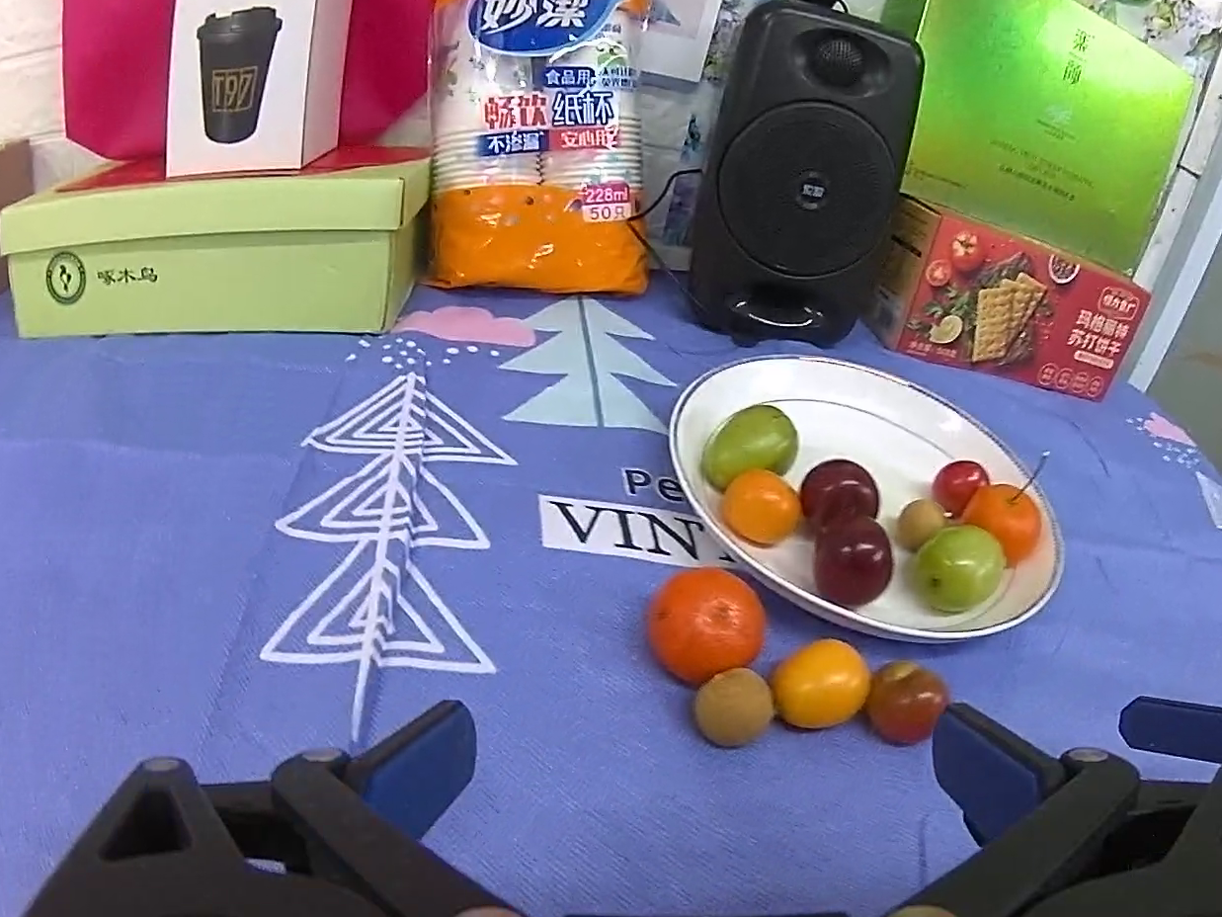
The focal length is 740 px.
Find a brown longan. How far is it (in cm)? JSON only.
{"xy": [733, 706], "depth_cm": 22.8}
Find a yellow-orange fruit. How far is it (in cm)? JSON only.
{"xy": [821, 683], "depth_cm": 24.1}
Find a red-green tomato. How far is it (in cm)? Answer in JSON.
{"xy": [906, 701], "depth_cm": 24.5}
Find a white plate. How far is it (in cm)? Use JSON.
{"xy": [893, 403], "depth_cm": 41.2}
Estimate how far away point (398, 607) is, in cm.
24.3
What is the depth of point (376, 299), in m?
0.365
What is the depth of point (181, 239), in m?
0.308
